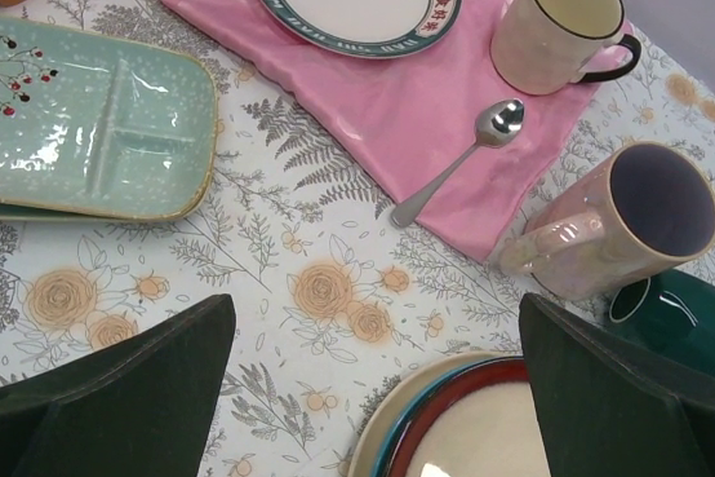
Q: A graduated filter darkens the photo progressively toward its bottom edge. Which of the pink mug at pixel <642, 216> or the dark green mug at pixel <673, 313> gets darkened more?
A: The dark green mug.
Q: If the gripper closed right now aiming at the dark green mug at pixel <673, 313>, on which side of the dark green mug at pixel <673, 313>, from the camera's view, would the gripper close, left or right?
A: Left.
